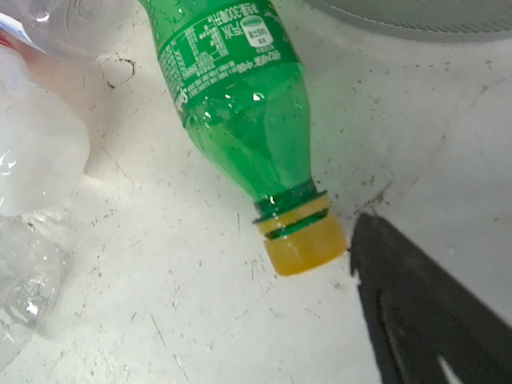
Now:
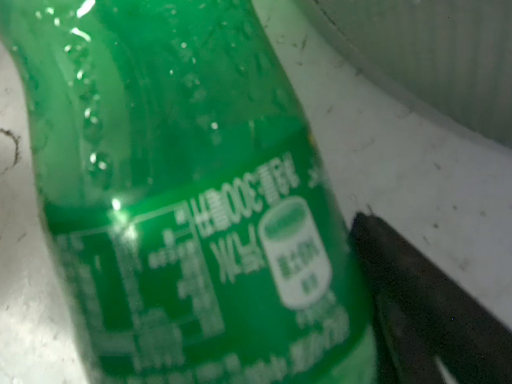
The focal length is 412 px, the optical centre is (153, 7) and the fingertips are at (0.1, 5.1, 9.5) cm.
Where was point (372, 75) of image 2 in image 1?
[318, 5]
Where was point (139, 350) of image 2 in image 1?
[198, 69]
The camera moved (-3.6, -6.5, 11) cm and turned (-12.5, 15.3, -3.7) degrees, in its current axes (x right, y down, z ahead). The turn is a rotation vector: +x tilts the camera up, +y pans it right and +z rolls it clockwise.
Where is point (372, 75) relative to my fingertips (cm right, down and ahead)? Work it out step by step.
Match in image 1: (318, 5)
Lens distortion: small
Corrected for the turn = (318, 5) rotated by (12.5, -15.3, 3.7) degrees = (205, -77)
Parallax in x = 205 - 372 = -167 px
Pixels from centre = 205 - 153 = 52 px
Depth = (focal length * move right - pixels from centre * move ahead) / parallax = (412 * (-3.6) - 52 * 11) / (-167) = (-1483.2 - 572) / (-167) = -2055.2 / (-167) = 12.3 cm
Right of the camera = (x - centre x) * depth / focal length = (372 - 153) * 12.3 / 412 = 6.5 cm
Down from the camera = (y - centre y) * depth / focal length = (75 - 7) * 12.3 / 412 = 2.0 cm
From the fingertips = (right, down, depth) - fingertips = (6.5, 2.0, 12.3) - (0.1, 5.1, 9.5) = (6.4, -3.1, 2.8) cm
Would closing now pinch that exact spot? no
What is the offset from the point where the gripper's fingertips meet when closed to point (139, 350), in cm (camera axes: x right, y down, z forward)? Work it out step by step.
Match in image 1: (198, 69)
Lens distortion: small
Corrected for the turn = (198, 69) rotated by (12.5, -15.3, 3.7) degrees = (86, -23)
Parallax in y = -23 - 350 = -373 px
Pixels from centre = -23 - 7 = -30 px
Depth = (focal length * move down - pixels from centre * move ahead) / parallax = (412 * (-6.5) - (-30) * 11) / (-373) = (-2678 - (-330)) / (-373) = -2348 / (-373) = 6.3 cm
Right of the camera ~ -0.2 cm
Down from the camera ~ 4.9 cm
From the fingertips = (right, down, depth) - fingertips = (-0.2, 4.9, 6.3) - (0.1, 5.1, 9.5) = (-0.3, -0.2, -3.2) cm
Would closing now pinch that exact spot? maybe
